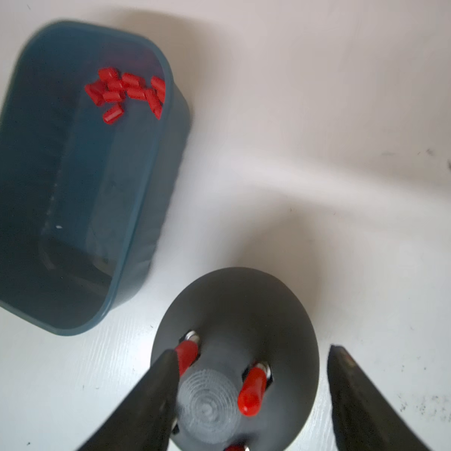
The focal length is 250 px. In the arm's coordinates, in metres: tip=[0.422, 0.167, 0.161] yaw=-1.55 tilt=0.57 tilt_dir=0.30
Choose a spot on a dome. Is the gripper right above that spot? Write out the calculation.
Dome: at (291, 312)
Where the gripper would land: (266, 320)
Error right in the picture ~ 0.014 m
Error up in the picture ~ 0.001 m
Picture right, in the arm's axes = (cos(yaw), sin(yaw)) = (cos(-1.55), sin(-1.55)) = (0.021, -1.000)
Picture up, in the arm's axes = (-sin(yaw), cos(yaw)) = (1.000, 0.021)
Move = error right * picture right + error up * picture up = 0.014 * (0.021, -1.000) + 0.001 * (1.000, 0.021) = (0.001, -0.014) m
Target = tip + move = (0.422, 0.167) + (0.001, -0.014) = (0.423, 0.153) m
Distance to move = sqrt(0.001**2 + (-0.014)**2) = 0.014 m
Lined up (within 0.02 m)? 0.014 < 0.02, so yes
